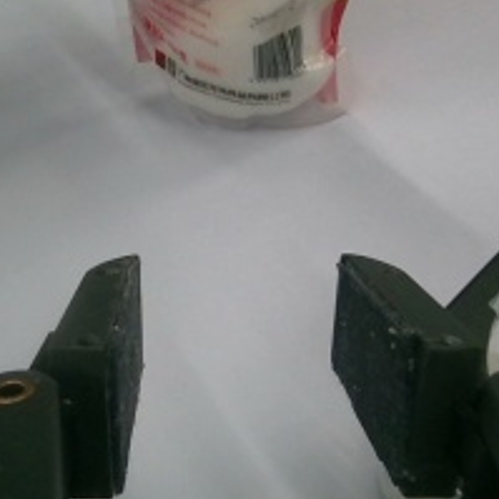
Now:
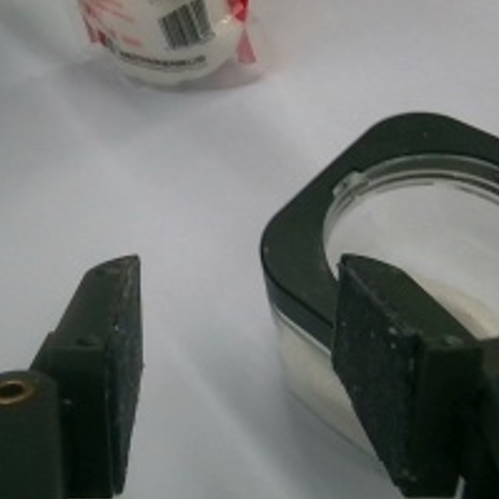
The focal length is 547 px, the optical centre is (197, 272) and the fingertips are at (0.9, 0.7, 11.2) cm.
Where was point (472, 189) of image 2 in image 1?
out of view
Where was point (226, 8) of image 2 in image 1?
[320, 41]
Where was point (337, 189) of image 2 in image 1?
[496, 301]
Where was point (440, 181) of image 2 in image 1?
out of view
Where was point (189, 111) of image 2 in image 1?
[254, 153]
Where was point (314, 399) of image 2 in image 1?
out of view
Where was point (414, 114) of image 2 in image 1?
out of view
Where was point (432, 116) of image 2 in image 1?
out of view
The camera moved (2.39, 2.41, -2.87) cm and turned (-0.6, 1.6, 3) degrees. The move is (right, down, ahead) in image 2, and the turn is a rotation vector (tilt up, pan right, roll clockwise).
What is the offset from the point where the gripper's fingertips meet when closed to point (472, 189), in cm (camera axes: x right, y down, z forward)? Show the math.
Same point in image 1: out of view, so can't triangulate
Estimated depth ≈ 14.8 cm
Right of the camera = (x − centre x) × depth / focal length = (472 − 197) × 14.8 / 547 = 7.4 cm
Down from the camera = (y − centre y) × depth / focal length = (189 − 272) × 14.8 / 547 = -2.2 cm
From the fingertips = (right, down, depth) − fingertips = (7.4, -2.2, 14.8) − (0.9, 0.7, 11.2) = (6.5, -2.9, 3.6) cm
Would the fingertips close on that exact spot? no
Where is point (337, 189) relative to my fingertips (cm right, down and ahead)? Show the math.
Same point in image 1: (496, 301)
Lens distortion: small
Corrected for the turn = (496, 301) rotated by (0.6, -1.6, -3) degrees = (477, 280)
Disparity in x = 477 − 337 = 140 px
Pixels from centre = 477 − 197 = 280 px
Depth = (focal length × move right − pixels from centre × move ahead) / disparity = (547 × 2.39 − 280 × (-2.87)) / 140 = (1307.33 − (-803.6)) / 140 = 2110.93 / 140 = 15.1 cm
Right of the camera = (x − centre x) × depth / focal length = (337 − 197) × 15.1 / 547 = 3.9 cm
Down from the camera = (y − centre y) × depth / focal length = (189 − 272) × 15.1 / 547 = -2.3 cm
From the fingertips = (right, down, depth) − fingertips = (3.9, -2.3, 15.1) − (0.9, 0.7, 11.2) = (3.0, -3.0, 3.9) cm
Would the fingertips close on that exact spot? no
